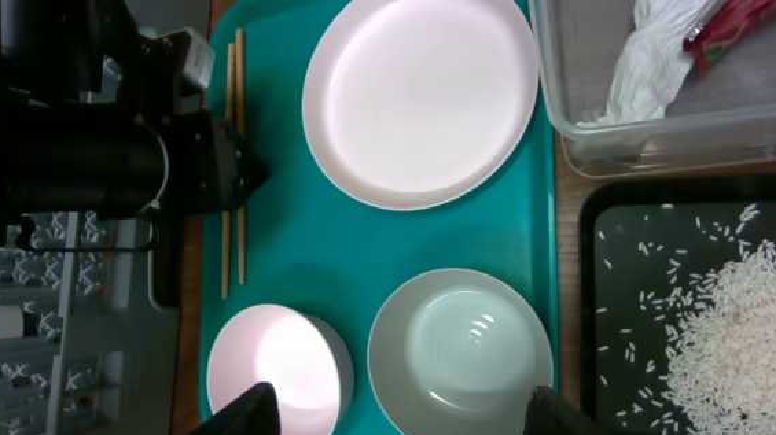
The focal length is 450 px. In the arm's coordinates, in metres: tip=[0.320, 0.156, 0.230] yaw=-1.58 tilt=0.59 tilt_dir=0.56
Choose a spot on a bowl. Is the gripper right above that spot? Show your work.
Bowl: at (460, 358)
Where the gripper would land: (513, 316)
Offset right in the image ≈ -0.037 m
Offset up in the image ≈ -0.031 m
Image right, in the arm's axes = (cos(yaw), sin(yaw)) = (cos(-1.58), sin(-1.58)) = (-0.009, -1.000)
Image up, in the arm's axes = (-sin(yaw), cos(yaw)) = (1.000, -0.009)
Move = offset right × image right + offset up × image up = -0.037 × (-0.009, -1.000) + (-0.031) × (1.000, -0.009) = (-0.031, 0.037) m
New position = tip + move = (0.320, 0.156) + (-0.031, 0.037) = (0.289, 0.193) m
Distance to move = √((-0.031)² + 0.037²) = 0.048 m
Lined up (within 0.02 m)? 0.048 ≥ 0.02, so no
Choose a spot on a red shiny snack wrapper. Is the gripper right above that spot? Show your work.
Red shiny snack wrapper: at (716, 40)
Where the gripper would land: (513, 316)
Offset right in the image ≈ 0.119 m
Offset up in the image ≈ 0.165 m
Image right, in the arm's axes = (cos(yaw), sin(yaw)) = (cos(-1.58), sin(-1.58)) = (-0.009, -1.000)
Image up, in the arm's axes = (-sin(yaw), cos(yaw)) = (1.000, -0.009)
Move = offset right × image right + offset up × image up = 0.119 × (-0.009, -1.000) + 0.165 × (1.000, -0.009) = (0.164, -0.120) m
New position = tip + move = (0.320, 0.156) + (0.164, -0.120) = (0.484, 0.036) m
Distance to move = √(0.164² + (-0.120)²) = 0.203 m
Lined up (within 0.02 m)? 0.203 ≥ 0.02, so no
